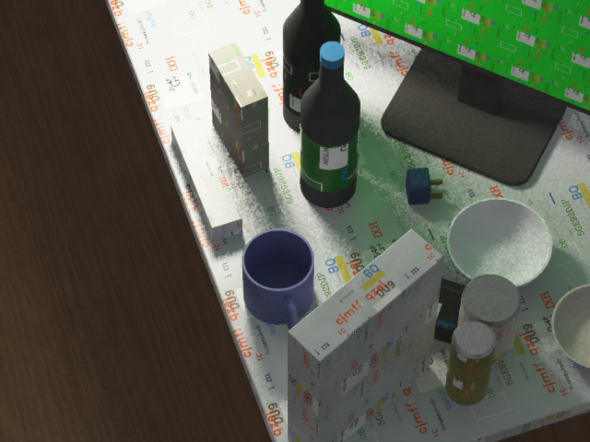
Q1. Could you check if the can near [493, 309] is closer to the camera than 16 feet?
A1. Yes.

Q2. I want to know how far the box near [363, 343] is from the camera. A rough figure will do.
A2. Approximately 8 feet.

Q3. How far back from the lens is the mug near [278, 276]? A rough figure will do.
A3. Approximately 9 feet.

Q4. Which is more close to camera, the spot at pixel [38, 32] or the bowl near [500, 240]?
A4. The bowl near [500, 240].

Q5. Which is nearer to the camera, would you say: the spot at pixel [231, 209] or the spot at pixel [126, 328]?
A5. The spot at pixel [231, 209].

